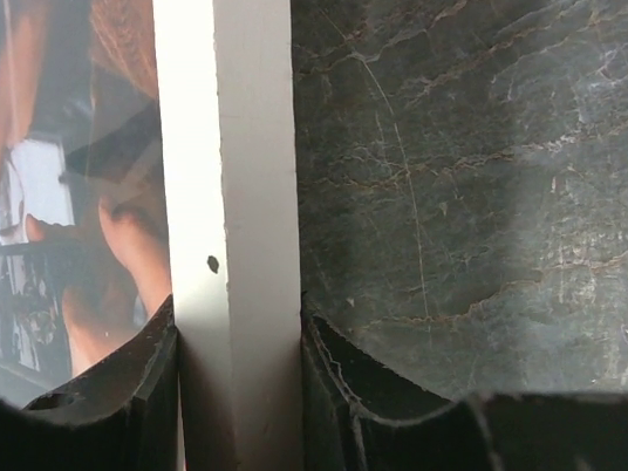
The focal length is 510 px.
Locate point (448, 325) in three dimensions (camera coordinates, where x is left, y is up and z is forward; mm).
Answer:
(-55, -38, 220)

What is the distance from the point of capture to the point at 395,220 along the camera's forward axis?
0.727 feet

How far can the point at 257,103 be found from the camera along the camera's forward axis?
0.359 ft

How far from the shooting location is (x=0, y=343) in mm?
290

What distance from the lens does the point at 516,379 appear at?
21.3 centimetres

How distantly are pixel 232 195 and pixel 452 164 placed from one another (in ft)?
0.429

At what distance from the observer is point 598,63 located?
19.0 centimetres

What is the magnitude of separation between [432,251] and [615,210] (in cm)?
6.4

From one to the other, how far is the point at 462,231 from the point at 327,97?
8.0 centimetres

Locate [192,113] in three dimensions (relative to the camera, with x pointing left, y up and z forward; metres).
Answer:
(0.026, 0.026, 0.106)

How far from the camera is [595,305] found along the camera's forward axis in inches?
7.89

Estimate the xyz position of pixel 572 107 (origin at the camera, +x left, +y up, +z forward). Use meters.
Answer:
(-0.091, 0.046, 0.194)

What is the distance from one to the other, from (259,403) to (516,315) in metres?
0.137

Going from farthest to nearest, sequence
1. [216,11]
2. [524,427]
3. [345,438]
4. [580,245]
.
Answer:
[580,245] → [216,11] → [345,438] → [524,427]

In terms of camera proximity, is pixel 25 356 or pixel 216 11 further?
pixel 25 356

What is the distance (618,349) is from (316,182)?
0.132m

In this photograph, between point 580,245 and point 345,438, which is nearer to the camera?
point 345,438

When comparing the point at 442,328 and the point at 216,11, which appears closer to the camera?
the point at 216,11

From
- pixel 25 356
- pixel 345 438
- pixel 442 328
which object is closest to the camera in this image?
pixel 345 438

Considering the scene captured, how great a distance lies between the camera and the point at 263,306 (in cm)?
10.9

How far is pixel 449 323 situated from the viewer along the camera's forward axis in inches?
8.66

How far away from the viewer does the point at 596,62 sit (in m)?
0.190

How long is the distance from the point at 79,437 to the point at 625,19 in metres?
0.209
